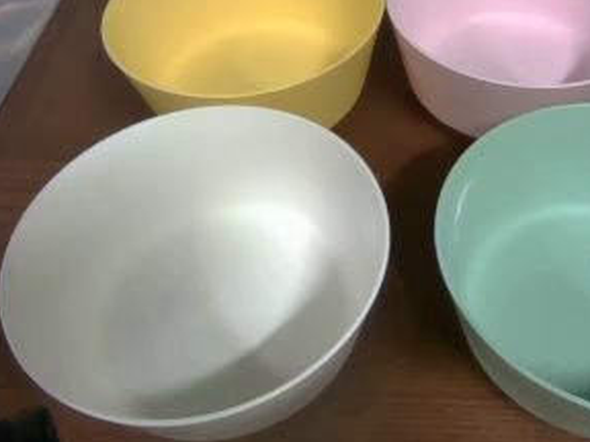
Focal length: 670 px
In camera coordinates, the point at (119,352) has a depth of 0.245 m.
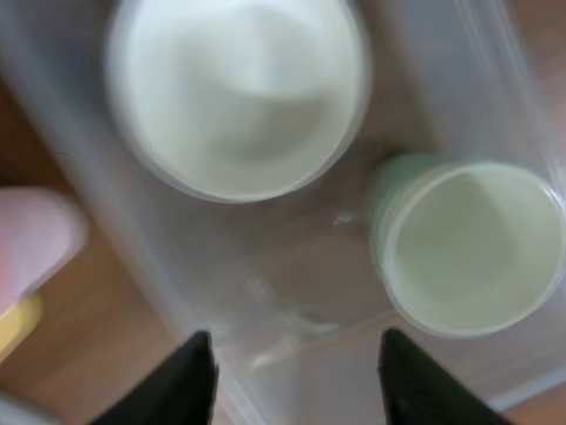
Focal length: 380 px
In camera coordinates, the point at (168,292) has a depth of 0.299 m.
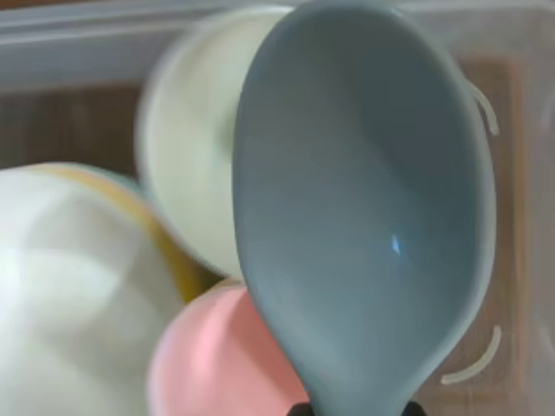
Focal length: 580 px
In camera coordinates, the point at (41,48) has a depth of 0.209 m.
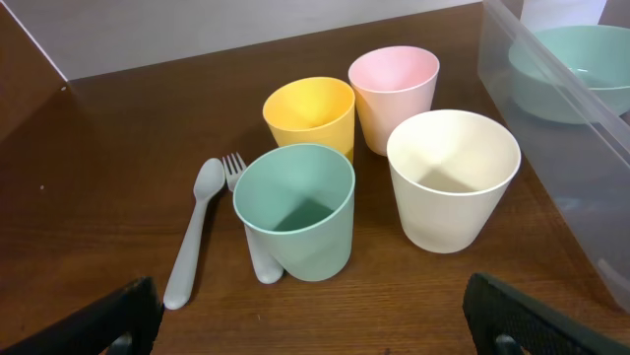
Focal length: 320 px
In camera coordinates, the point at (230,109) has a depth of 0.438 m.
